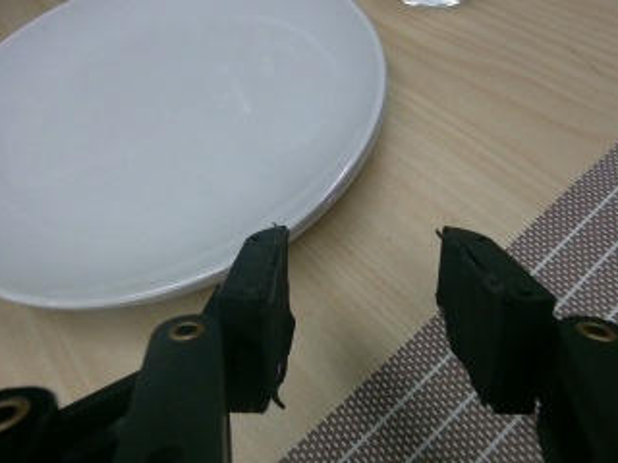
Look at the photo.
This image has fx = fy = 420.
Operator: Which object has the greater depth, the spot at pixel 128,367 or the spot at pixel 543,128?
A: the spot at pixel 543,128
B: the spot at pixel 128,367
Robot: A
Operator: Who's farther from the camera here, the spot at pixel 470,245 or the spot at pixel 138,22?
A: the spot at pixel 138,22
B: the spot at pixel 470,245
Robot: A
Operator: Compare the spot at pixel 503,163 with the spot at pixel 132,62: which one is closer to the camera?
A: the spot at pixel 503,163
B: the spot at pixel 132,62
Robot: A
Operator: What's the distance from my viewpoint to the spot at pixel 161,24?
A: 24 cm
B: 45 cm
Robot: A
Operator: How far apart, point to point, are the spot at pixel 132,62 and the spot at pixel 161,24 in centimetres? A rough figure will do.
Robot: 3 cm
